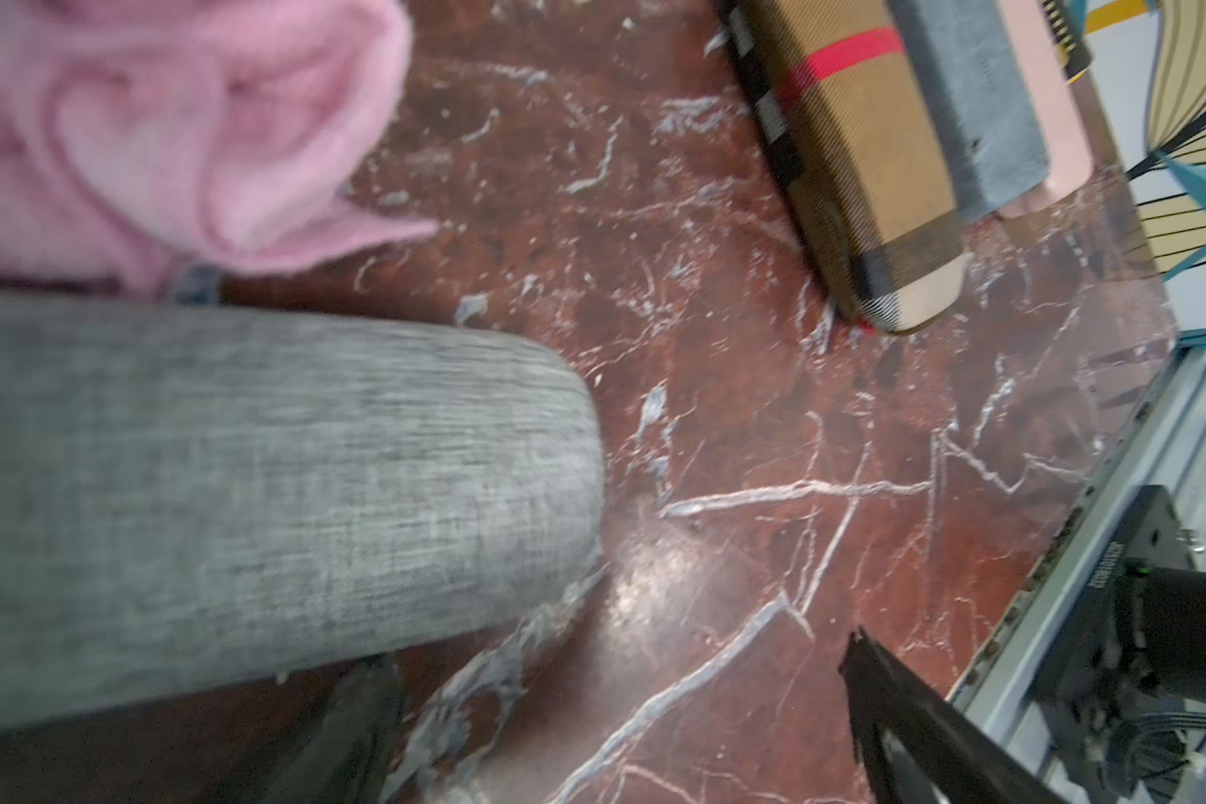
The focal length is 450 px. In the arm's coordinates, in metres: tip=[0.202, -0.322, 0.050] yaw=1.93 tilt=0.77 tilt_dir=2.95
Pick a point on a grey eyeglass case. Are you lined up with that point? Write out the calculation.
Grey eyeglass case: at (257, 490)
Where the gripper would land, going straight down: (559, 610)
Offset right in the image ~ -0.066 m
Offset up in the image ~ 0.033 m
Image right, in the arm's axes = (cos(yaw), sin(yaw)) = (cos(1.93), sin(1.93)) = (-0.352, 0.936)
Image up, in the arm's axes = (-sin(yaw), cos(yaw)) = (-0.936, -0.352)
Move = offset right * image right + offset up * image up = -0.066 * (-0.352, 0.936) + 0.033 * (-0.936, -0.352) = (-0.008, -0.073) m
Target = tip + move = (0.202, -0.322) + (-0.008, -0.073) = (0.194, -0.395) m
Distance to move = sqrt((-0.008)**2 + (-0.073)**2) = 0.073 m
Lined up (within 0.02 m)? 0.073 >= 0.02, so no
